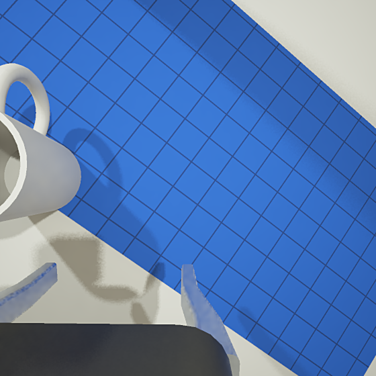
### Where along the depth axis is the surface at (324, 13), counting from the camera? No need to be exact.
28 cm

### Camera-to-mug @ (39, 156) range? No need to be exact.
15 cm

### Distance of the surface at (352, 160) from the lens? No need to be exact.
28 cm

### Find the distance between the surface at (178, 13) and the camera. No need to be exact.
25 cm

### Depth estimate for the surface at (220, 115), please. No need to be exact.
26 cm

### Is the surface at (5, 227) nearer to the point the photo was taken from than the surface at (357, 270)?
Yep

